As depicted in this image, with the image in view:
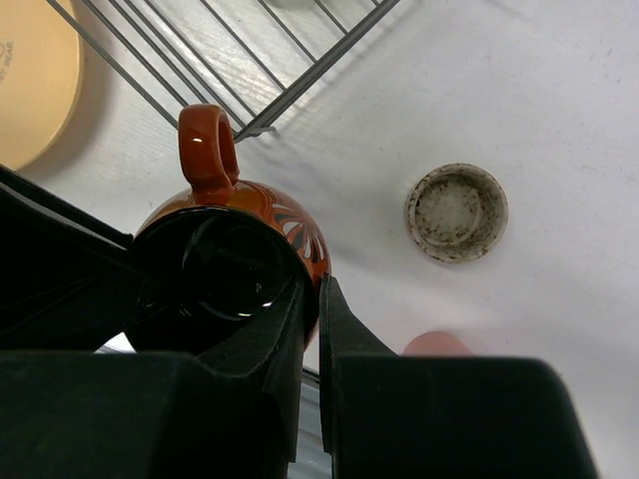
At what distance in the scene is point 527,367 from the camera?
0.033m

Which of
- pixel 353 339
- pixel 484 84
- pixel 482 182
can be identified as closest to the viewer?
pixel 353 339

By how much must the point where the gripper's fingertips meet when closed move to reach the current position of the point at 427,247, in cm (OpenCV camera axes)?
(7.9, -1.1, 13.8)

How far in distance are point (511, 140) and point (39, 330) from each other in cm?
32.3

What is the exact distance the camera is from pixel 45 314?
10.7 cm

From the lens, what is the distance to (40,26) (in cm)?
30.7

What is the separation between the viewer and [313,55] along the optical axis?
0.308 m

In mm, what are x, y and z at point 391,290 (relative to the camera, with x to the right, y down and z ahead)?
(54, 45, 331)

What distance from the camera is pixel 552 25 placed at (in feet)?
0.985

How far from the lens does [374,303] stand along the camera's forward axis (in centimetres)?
33.3

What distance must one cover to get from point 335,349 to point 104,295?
0.083 meters

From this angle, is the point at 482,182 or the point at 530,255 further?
the point at 530,255

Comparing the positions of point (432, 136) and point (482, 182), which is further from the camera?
point (432, 136)

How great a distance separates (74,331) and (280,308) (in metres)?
0.065

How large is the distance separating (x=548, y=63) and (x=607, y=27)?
0.050 m

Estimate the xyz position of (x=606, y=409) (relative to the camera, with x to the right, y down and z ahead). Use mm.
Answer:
(244, 150, 338)

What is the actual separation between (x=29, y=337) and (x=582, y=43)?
385 millimetres

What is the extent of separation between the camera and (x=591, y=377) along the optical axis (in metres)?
0.335

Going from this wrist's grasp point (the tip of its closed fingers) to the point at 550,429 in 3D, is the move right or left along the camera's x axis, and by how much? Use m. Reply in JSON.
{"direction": "right", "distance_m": 0.023}

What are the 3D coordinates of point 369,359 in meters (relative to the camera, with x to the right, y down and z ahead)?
(0.004, 0.010, 0.034)

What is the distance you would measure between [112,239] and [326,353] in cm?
11.6

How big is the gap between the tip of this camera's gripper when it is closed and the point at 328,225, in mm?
179

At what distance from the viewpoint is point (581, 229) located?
0.319 meters

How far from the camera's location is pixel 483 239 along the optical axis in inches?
11.50

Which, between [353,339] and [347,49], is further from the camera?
[347,49]

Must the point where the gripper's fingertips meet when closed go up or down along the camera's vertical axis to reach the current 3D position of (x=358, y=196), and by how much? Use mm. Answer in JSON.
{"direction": "up", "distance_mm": 53}

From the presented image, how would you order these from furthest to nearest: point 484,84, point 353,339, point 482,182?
point 484,84
point 482,182
point 353,339
